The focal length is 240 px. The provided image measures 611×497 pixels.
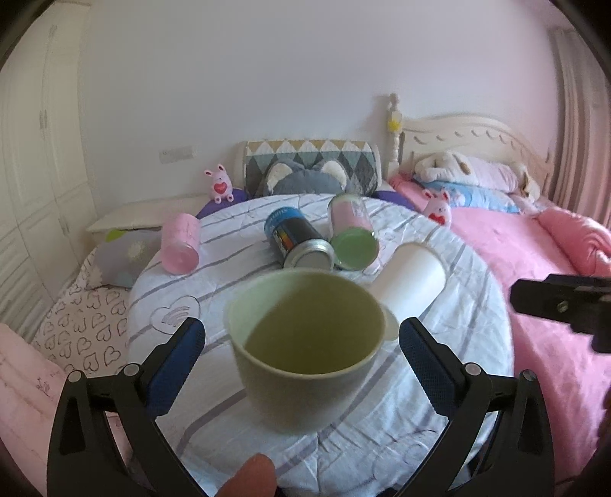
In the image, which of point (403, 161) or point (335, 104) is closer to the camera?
point (335, 104)

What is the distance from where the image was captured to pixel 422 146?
118.2 cm

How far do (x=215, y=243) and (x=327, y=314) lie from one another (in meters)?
0.284

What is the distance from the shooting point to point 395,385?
0.163 meters

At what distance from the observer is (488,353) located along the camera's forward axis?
16.8 cm

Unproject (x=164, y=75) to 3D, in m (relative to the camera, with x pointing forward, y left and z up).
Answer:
(0.983, 0.861, 1.113)

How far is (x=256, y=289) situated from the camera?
0.132 meters

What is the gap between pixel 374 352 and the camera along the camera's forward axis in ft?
0.294

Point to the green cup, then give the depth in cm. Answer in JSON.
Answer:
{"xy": [305, 344], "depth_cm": 15.3}

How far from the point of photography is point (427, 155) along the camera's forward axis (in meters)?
1.204

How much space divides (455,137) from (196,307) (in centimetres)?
161.7

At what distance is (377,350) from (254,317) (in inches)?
2.96

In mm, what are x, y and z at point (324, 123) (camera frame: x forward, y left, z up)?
(1181, -132, 718)

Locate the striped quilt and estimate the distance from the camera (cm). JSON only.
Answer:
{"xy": [439, 420], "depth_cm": 13.0}

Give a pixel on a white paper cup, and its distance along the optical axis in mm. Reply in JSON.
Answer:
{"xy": [408, 283], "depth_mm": 201}

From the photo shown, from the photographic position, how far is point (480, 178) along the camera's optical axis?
1036mm

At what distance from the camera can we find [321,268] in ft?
0.917

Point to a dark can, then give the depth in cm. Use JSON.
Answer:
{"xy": [298, 237], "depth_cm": 27.4}

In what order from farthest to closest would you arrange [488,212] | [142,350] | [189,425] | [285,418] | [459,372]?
[488,212] → [142,350] → [189,425] → [285,418] → [459,372]

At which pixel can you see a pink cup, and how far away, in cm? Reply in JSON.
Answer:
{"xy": [180, 245], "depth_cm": 28.4}

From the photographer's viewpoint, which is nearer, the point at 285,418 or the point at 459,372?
the point at 459,372

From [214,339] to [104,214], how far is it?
2.049 metres
